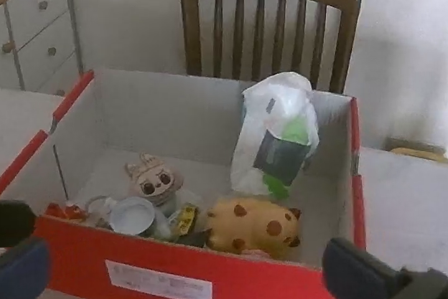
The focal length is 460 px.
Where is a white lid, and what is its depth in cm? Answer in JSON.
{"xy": [134, 214], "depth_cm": 39.8}
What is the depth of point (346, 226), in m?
0.342
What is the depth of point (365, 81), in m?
1.205
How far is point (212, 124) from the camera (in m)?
0.485
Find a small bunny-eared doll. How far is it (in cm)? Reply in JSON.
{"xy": [152, 180], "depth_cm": 43.3}
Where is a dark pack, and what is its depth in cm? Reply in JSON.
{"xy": [277, 133], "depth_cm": 38.6}
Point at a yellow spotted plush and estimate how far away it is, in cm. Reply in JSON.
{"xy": [255, 223], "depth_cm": 35.3}
